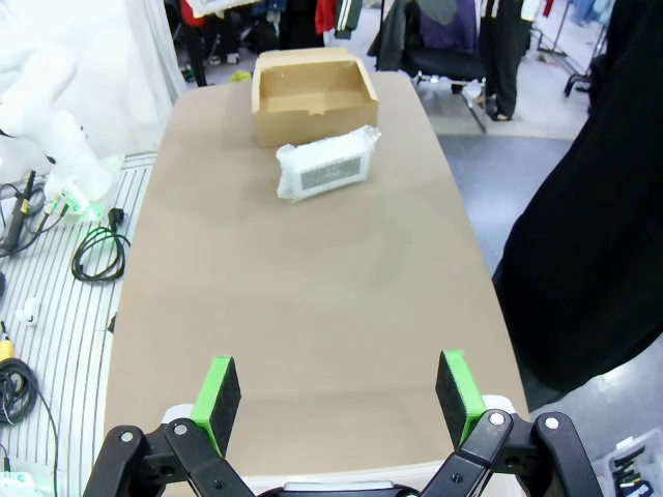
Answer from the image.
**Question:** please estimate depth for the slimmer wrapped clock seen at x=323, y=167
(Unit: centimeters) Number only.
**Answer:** 61.0

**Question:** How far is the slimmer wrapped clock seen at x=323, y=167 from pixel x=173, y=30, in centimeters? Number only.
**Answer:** 294.9

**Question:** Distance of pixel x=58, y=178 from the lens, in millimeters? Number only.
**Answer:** 752

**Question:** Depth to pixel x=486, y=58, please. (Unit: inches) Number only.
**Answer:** 80.8

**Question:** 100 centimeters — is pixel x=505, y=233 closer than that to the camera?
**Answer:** No

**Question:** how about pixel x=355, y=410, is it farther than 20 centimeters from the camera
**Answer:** Yes

